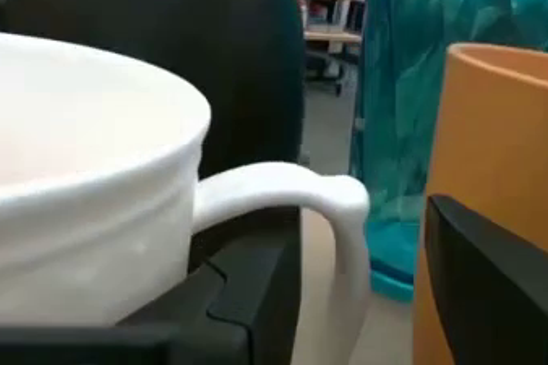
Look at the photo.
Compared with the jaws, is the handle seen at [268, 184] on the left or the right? left
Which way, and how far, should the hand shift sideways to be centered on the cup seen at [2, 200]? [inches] left by 1.7
